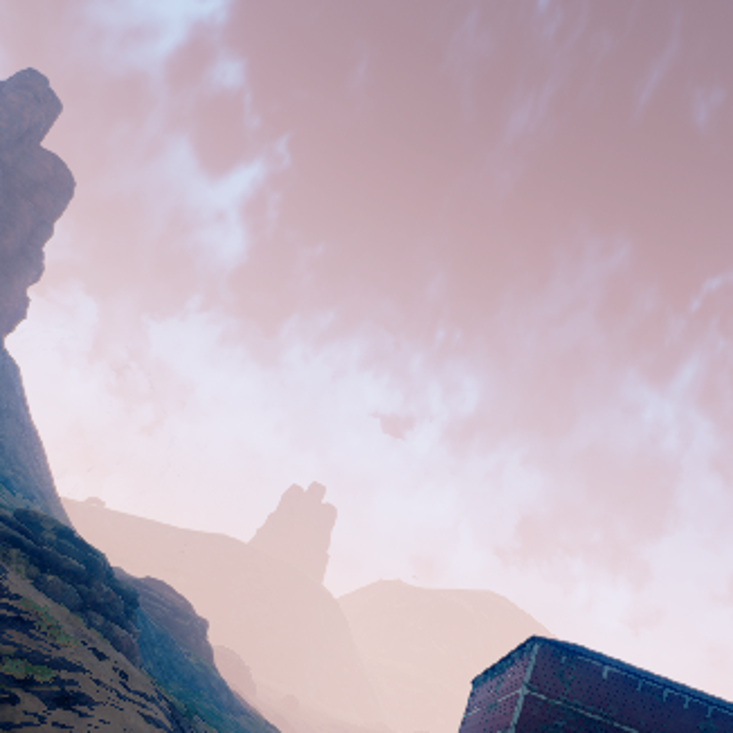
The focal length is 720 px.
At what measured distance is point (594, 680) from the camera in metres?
26.4

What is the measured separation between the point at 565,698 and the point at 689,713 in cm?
513

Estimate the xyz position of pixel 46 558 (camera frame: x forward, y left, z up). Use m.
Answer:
(31.34, 13.19, -8.42)

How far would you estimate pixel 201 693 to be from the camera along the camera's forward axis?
5975 centimetres

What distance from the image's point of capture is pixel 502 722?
27.5 meters

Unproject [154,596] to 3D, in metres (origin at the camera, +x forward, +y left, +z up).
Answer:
(70.29, 20.07, -22.97)

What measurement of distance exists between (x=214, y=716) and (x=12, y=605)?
40.3m

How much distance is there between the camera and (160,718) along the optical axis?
20.1 meters

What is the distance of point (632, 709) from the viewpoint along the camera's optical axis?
2580 cm

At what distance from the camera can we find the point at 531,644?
91.0 feet

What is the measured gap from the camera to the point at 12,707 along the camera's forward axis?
630 inches

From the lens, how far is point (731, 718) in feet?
83.9

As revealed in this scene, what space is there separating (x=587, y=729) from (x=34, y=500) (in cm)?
5619

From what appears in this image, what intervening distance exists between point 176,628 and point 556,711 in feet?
168

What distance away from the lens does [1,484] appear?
60.0 m

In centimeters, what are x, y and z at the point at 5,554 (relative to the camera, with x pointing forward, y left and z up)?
(2499, 1177, -653)
